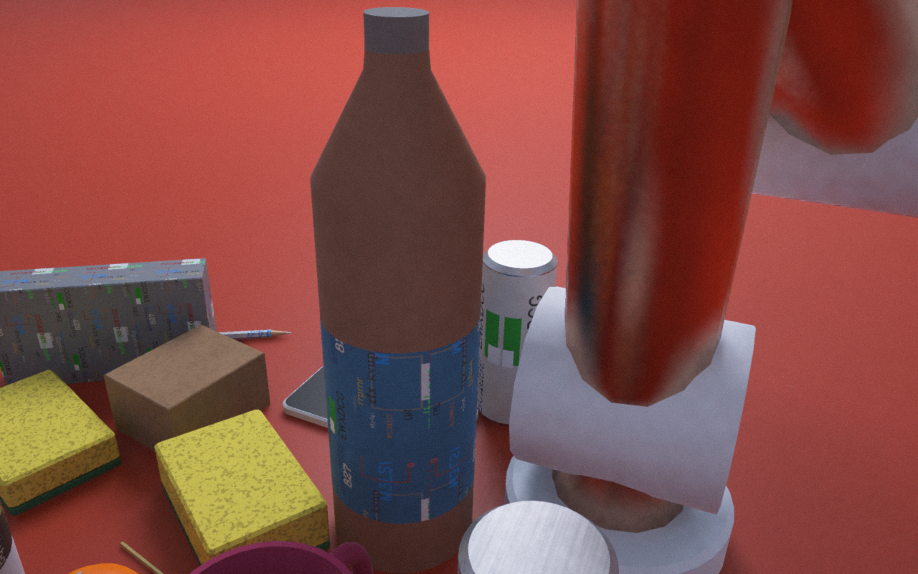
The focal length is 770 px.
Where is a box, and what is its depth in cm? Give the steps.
Position in the image: (186, 386)
Endpoints: (112, 413), (264, 355)
Span in pixels = √((264 - 112)² + (413 - 355)²) = 163 px
Physical span ≈ 11.4 cm
Depth = focal length × physical span / span in pixels = 770 × 11.4 / 163 = 53.9 cm
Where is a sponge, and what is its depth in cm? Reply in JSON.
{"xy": [239, 488], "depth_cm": 46.3}
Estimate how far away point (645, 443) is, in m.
0.40
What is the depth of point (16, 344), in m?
0.59
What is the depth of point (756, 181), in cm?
42.8
